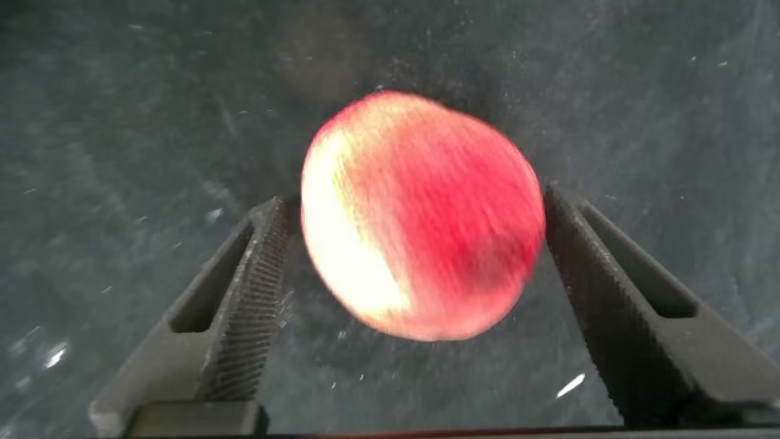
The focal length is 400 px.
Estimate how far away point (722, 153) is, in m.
0.21
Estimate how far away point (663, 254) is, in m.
0.22
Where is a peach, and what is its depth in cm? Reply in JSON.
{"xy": [423, 211], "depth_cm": 9.1}
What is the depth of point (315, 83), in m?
0.13
